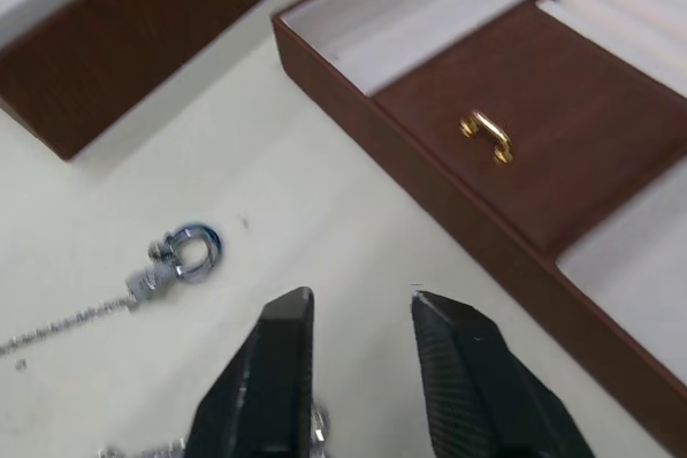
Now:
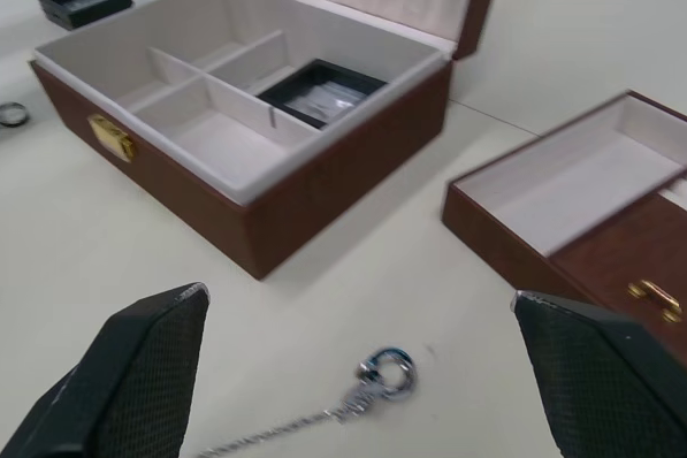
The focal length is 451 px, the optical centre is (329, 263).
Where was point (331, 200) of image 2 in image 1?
[139, 55]
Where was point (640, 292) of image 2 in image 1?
[471, 129]
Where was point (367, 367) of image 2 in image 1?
[160, 247]
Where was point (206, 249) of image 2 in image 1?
[12, 131]
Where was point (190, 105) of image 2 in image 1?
out of view
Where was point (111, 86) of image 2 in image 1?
out of view
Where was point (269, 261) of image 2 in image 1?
[67, 137]
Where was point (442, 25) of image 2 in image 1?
out of view
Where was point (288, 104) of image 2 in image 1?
out of view
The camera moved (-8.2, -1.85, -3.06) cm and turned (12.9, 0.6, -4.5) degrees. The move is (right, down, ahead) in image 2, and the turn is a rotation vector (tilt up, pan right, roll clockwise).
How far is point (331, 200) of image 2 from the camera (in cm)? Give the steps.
Match in image 1: (139, 55)
Lens distortion: small
Corrected for the turn = (139, 55) rotated by (-12.9, -0.6, 4.5) degrees = (160, 155)
Shift in x = 160 - 331 = -171 px
Pixels from centre = 160 - 329 = -169 px
Depth = (focal length · move right - pixels from centre · move ahead) / shift = (451 · (-8.2) - (-169) · (-3.06)) / (-171) = (-3698.2 - 517.14) / (-171) = -4215.34 / (-171) = 24.7 cm
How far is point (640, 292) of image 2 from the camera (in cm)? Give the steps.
Match in image 1: (471, 129)
Lens distortion: small
Corrected for the turn = (471, 129) rotated by (-12.9, -0.6, 4.5) degrees = (466, 245)
Shift in x = 466 - 640 = -174 px
Pixels from centre = 466 - 329 = 137 px
Depth = (focal length · move right - pixels from centre · move ahead) / shift = (451 · (-8.2) - 137 · (-3.06)) / (-174) = (-3698.2 - (-419.22)) / (-174) = -3278.98 / (-174) = 18.8 cm
